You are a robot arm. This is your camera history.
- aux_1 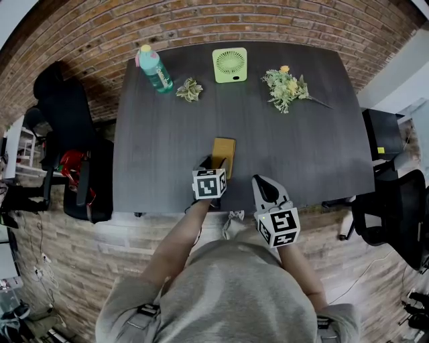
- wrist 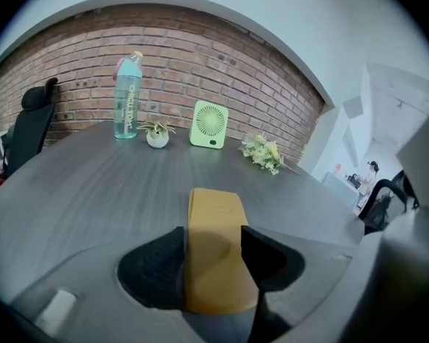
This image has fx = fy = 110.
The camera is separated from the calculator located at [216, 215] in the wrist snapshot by twelve centimetres.
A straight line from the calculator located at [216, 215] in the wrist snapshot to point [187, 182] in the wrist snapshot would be ten centimetres long.
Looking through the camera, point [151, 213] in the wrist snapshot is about thirteen centimetres away.
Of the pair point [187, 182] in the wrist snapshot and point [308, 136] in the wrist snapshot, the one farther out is point [308, 136] in the wrist snapshot.
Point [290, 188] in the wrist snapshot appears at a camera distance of thirty-one centimetres.
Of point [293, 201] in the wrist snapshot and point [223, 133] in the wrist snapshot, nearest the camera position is point [293, 201] in the wrist snapshot.
